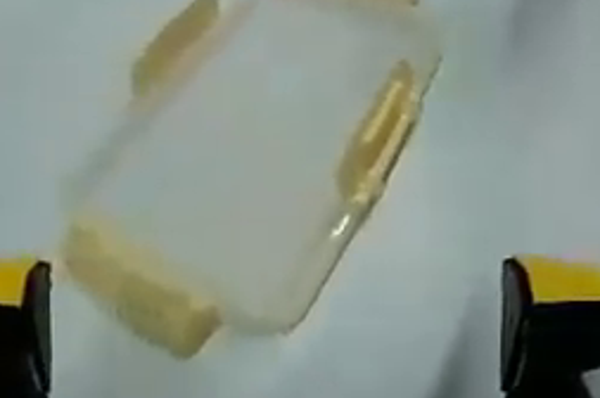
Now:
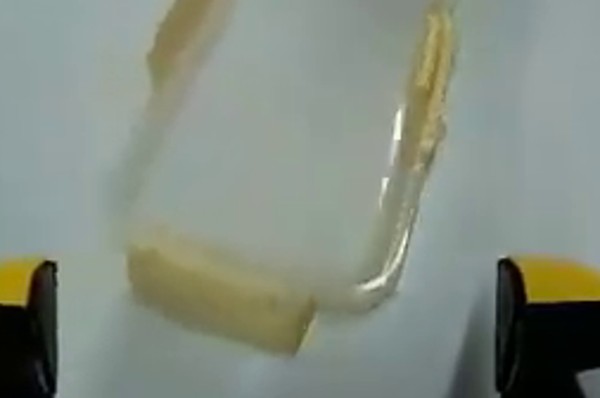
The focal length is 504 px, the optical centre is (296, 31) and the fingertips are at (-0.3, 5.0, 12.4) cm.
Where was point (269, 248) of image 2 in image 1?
[195, 261]
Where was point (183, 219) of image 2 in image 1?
[127, 221]
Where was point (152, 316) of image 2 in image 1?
[79, 302]
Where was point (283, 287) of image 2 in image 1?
[197, 299]
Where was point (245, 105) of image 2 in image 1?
[209, 129]
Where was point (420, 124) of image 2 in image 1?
[358, 179]
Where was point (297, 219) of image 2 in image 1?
[226, 240]
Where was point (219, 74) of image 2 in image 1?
[195, 96]
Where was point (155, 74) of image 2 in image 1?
[138, 84]
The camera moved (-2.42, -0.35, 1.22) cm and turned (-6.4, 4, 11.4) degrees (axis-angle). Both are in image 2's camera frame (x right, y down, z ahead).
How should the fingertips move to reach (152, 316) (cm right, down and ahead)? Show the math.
Match in image 1: (79, 302)
Lens distortion: too large to triangulate
Estimated depth ≈ 14.8 cm
Right of the camera ≈ -4.9 cm
Down from the camera ≈ 9.8 cm
From the fingertips = (right, down, depth) - fingertips = (-4.9, 9.8, 14.8) - (-0.3, 5.0, 12.4) = (-4.6, 4.8, 2.4) cm
If I closed now, would that point be between the fingertips? no
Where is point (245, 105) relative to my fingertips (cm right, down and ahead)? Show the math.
Match in image 1: (209, 129)
Lens distortion: small
With the camera's turn undone = (209, 129) rotated by (6.4, -4, -11.4) degrees = (190, 91)
Disparity in x = 190 - 245 = -55 px
Pixels from centre = 190 - 296 = -106 px
Depth = (focal length × move right - pixels from centre × move ahead) / disparity = (504 × (-2.42) - (-106) × 1.22) / (-55) = (-1219.68 - (-129.32)) / (-55) = -1090.36 / (-55) = 19.8 cm
Right of the camera = (x - centre x) × depth / focal length = (245 - 296) × 19.8 / 504 = -2.0 cm
Down from the camera = (y - centre y) × depth / focal length = (105 - 31) × 19.8 / 504 = 2.9 cm
From the fingertips = (right, down, depth) - fingertips = (-2.0, 2.9, 19.8) - (-0.3, 5.0, 12.4) = (-1.7, -2.1, 7.4) cm
If I closed now, would that point be between the fingertips? no
